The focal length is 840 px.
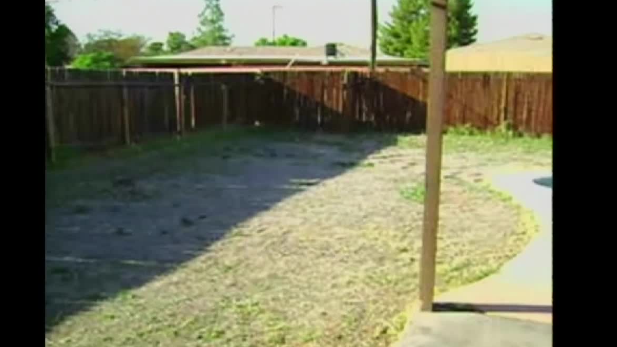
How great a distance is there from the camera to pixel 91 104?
12226mm

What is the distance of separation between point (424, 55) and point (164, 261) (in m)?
29.2

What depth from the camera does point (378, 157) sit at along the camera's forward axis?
43.9ft

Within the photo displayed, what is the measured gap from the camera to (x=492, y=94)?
55.0 feet

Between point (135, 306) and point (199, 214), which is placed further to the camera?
point (199, 214)

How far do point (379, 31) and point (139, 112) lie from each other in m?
27.4

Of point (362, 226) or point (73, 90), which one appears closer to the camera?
point (362, 226)

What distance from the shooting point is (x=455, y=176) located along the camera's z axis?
11.2m

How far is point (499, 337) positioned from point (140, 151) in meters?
9.52

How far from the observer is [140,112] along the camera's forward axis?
1374 cm

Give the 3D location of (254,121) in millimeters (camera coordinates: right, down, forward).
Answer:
(-1184, -1138, 18311)

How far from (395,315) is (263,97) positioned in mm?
14123

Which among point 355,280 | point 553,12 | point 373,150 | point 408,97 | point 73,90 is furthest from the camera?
point 408,97

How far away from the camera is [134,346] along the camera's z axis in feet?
12.5

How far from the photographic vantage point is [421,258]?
15.0 ft

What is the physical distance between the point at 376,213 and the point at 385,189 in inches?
68.1

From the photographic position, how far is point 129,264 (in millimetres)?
5544

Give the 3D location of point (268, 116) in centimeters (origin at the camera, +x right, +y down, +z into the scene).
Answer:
(-89, -125, 1839)

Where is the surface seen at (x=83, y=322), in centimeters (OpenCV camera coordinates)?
(-112, 74, 417)

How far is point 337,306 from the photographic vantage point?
15.3ft

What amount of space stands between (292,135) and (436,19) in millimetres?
12833

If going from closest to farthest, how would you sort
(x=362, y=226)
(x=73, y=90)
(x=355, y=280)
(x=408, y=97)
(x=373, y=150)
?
1. (x=355, y=280)
2. (x=362, y=226)
3. (x=73, y=90)
4. (x=373, y=150)
5. (x=408, y=97)

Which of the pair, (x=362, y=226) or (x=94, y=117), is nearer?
(x=362, y=226)
